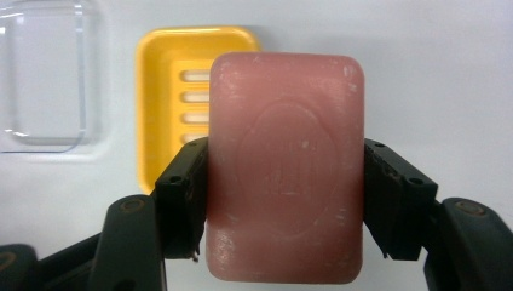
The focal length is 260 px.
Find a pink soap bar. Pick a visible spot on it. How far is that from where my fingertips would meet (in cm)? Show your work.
Where the fingertips would meet: at (276, 160), depth ~ 11.2 cm
Pink soap bar: at (286, 209), depth ~ 8.4 cm
Forward = object depth - fingertip depth = 8.4 - 11.2 = -2.8 cm
Right of the fingertips ~ 0.1 cm
Down from the fingertips ~ 1.4 cm
Distance = sqrt(forward**2 + right**2 + down**2) = sqrt((-2.8)**2 + 0.1**2 + 1.4**2) = 3.1 cm
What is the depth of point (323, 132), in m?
0.083
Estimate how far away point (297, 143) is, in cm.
8.3
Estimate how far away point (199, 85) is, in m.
0.217
